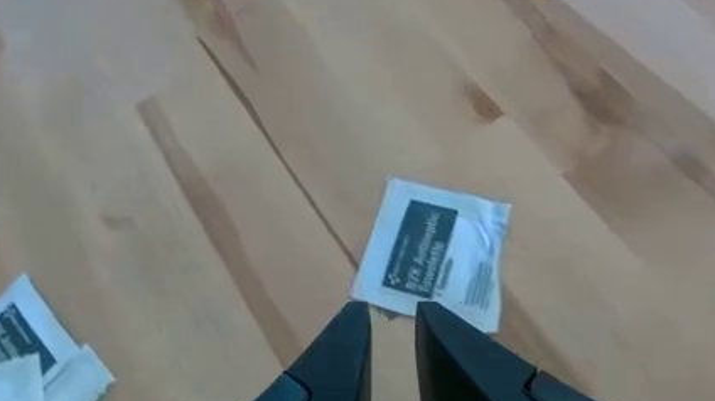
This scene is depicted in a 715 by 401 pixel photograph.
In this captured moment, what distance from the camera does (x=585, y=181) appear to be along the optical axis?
21.2cm

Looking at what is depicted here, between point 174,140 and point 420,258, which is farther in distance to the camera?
point 174,140

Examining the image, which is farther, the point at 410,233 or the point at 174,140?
the point at 174,140

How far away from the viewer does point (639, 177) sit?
0.209 metres

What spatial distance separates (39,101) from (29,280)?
9.3 centimetres

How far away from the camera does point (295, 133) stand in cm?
24.2

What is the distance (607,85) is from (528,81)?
3.1 centimetres

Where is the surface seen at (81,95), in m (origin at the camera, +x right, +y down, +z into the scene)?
(-0.135, -0.051, 0.271)

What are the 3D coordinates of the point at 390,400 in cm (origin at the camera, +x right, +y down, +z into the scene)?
(1.2, 7.2, 19.4)

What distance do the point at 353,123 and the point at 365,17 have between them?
0.179ft

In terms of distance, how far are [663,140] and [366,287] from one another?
0.127m

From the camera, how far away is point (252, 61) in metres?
0.261

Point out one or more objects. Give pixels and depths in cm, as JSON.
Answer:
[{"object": "lone flat packet", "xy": [435, 258], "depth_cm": 20.9}]

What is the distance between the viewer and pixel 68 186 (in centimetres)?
25.3

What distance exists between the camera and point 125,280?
0.230m

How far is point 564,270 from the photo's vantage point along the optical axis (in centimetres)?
20.1

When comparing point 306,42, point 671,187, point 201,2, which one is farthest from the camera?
point 201,2

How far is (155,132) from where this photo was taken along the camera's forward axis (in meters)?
0.255
